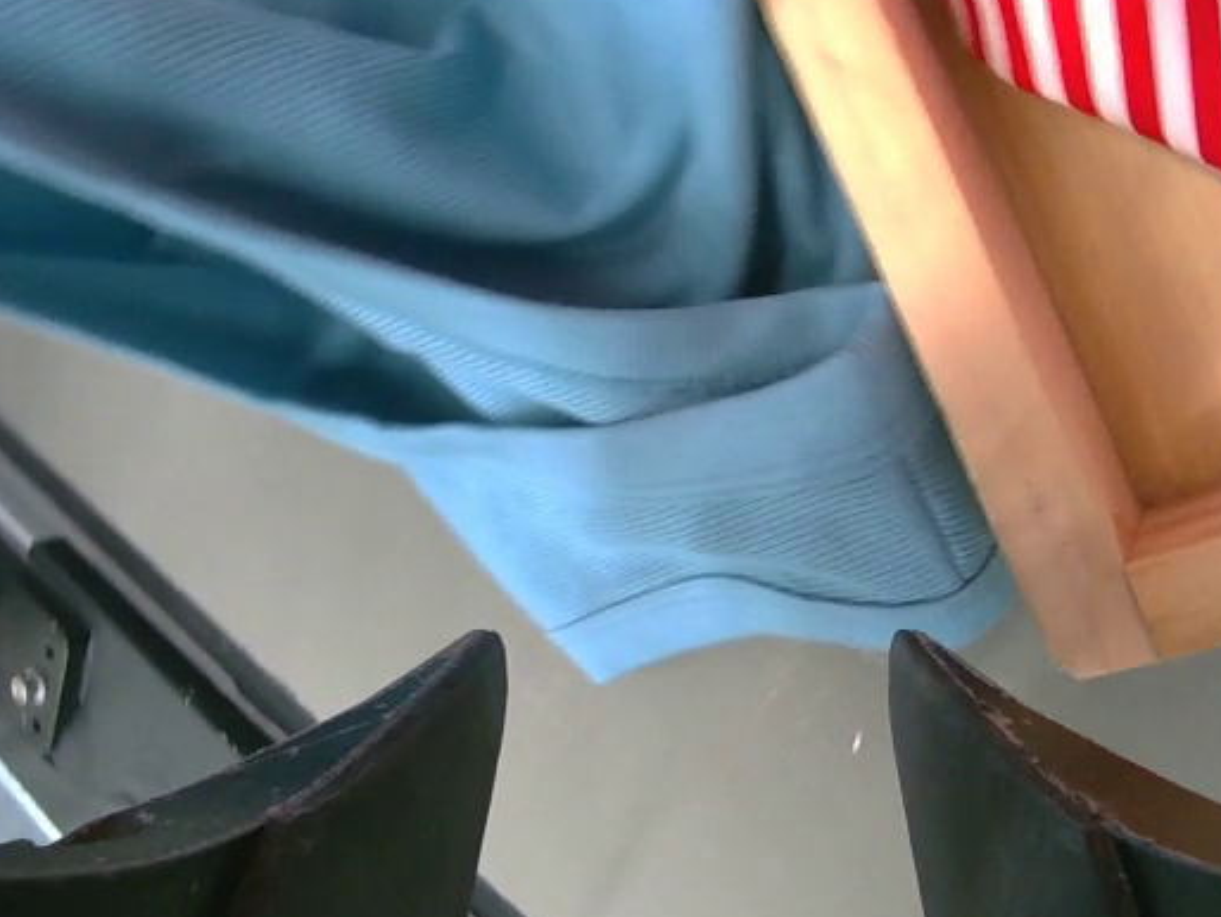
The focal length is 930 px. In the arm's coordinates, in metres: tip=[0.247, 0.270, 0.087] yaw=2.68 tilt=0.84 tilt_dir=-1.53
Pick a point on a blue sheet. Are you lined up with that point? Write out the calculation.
Blue sheet: at (490, 212)
Going straight down, the gripper lands at: (795, 596)
Error right in the image ≈ -0.062 m
Error up in the image ≈ 0.075 m
Image right, in the arm's axes = (cos(yaw), sin(yaw)) = (cos(2.68), sin(2.68)) = (-0.895, 0.445)
Image up, in the arm's axes = (-sin(yaw), cos(yaw)) = (-0.445, -0.895)
Move = error right × image right + error up × image up = -0.062 × (-0.895, 0.445) + 0.075 × (-0.445, -0.895) = (0.022, -0.095) m
Target = tip + move = (0.247, 0.270) + (0.022, -0.095) = (0.269, 0.175) m
Distance to move = √(0.022² + (-0.095)²) = 0.098 m
Lined up (within 0.02 m)? 0.098 ≥ 0.02, so no
